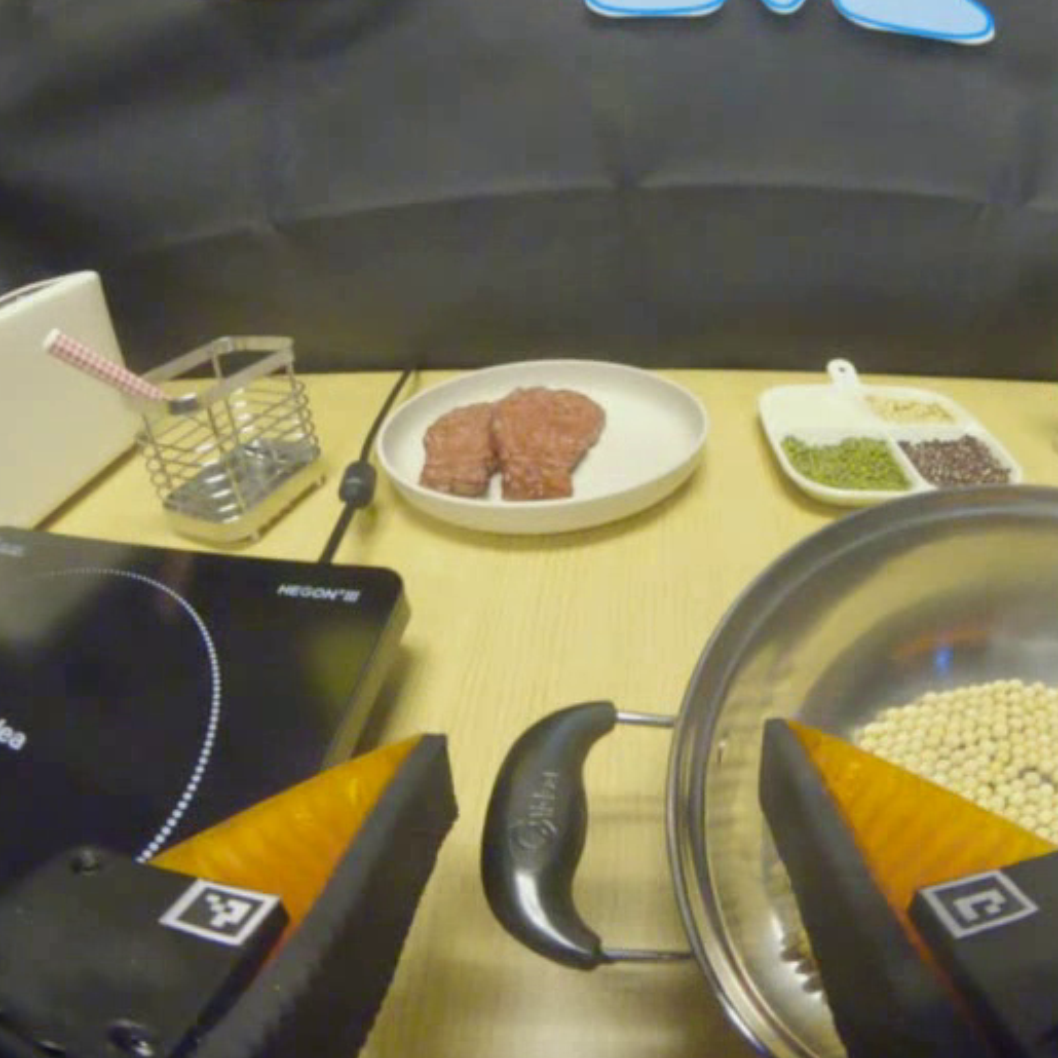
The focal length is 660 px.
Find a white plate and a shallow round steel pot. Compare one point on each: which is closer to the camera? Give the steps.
White plate: at (641, 457), depth ≈ 45.8 cm
Shallow round steel pot: at (1052, 586), depth ≈ 23.8 cm
Compare the depths: 23.8 < 45.8
Closer to the camera: shallow round steel pot
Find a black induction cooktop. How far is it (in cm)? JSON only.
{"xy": [103, 689], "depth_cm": 19.2}
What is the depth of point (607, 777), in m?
0.234
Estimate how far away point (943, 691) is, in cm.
23.5
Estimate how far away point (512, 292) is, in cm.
60.0
